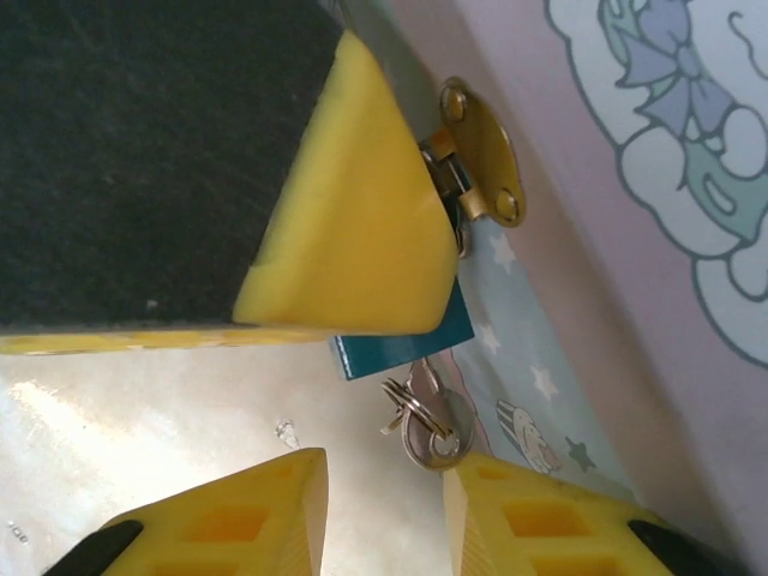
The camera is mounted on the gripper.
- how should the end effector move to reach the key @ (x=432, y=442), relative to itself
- 0.3 in right / 0.4 in up / 0.1 in back
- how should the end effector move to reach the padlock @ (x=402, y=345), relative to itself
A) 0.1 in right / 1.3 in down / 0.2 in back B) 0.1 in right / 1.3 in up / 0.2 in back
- B
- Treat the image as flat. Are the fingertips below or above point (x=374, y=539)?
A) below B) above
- B
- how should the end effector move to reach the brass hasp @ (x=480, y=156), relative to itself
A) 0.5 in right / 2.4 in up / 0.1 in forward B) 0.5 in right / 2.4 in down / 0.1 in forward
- A
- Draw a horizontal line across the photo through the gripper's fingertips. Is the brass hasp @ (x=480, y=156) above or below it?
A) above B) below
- A
